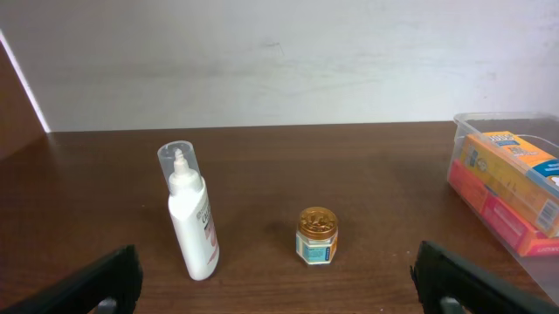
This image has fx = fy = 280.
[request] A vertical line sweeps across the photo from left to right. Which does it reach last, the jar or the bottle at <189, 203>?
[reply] The jar.
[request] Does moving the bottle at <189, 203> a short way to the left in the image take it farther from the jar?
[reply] Yes.
